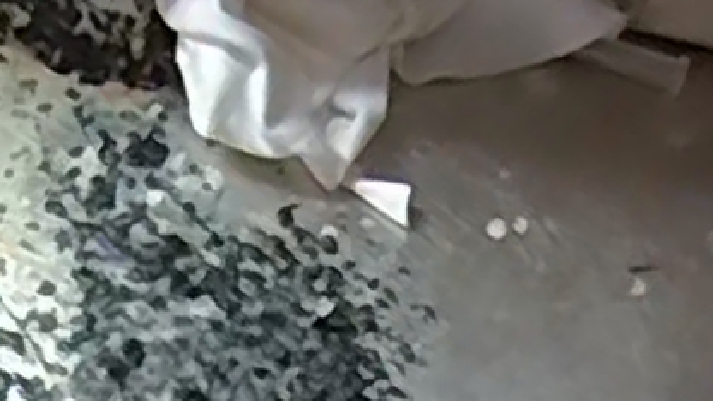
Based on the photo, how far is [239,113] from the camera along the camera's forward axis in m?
0.265

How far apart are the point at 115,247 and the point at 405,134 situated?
0.065 m

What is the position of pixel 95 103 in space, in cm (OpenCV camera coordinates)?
(-5.5, -2.0, 28.7)

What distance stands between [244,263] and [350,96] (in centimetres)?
4.0

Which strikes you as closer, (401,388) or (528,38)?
(401,388)

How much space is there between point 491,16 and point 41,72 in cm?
9.7

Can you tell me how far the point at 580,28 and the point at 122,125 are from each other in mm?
100

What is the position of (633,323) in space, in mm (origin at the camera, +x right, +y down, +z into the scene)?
(55, 24, 267)

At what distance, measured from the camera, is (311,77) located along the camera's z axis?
0.921ft

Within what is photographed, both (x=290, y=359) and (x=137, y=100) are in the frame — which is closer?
(x=290, y=359)

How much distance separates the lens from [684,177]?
0.285 meters

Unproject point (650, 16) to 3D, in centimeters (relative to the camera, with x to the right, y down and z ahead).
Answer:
(6.4, -4.0, 29.4)

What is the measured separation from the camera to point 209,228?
0.274 m

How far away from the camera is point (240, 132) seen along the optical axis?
10.49 inches

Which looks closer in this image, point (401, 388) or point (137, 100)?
point (401, 388)

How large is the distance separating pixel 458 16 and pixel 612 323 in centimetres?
7.5

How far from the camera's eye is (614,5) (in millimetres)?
293

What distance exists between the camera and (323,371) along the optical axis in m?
0.258

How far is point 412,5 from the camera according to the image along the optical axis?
283 mm

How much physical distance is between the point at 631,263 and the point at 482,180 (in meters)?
0.035

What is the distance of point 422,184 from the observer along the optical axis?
0.926ft
